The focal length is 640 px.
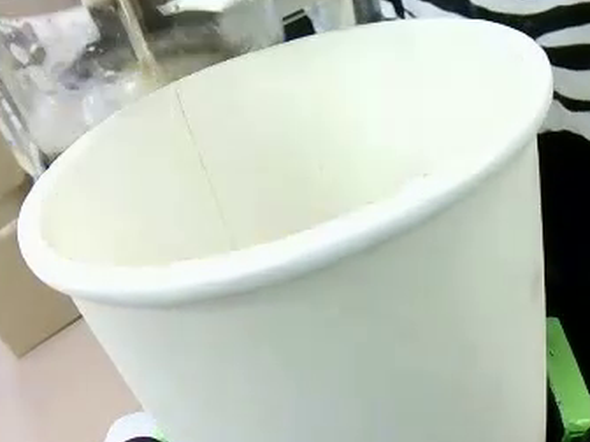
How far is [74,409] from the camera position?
37.3cm

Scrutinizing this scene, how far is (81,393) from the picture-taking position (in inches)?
15.09

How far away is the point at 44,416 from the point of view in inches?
14.84

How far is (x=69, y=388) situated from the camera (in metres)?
0.394

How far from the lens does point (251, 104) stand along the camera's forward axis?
0.460 feet

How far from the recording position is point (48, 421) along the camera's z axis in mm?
371
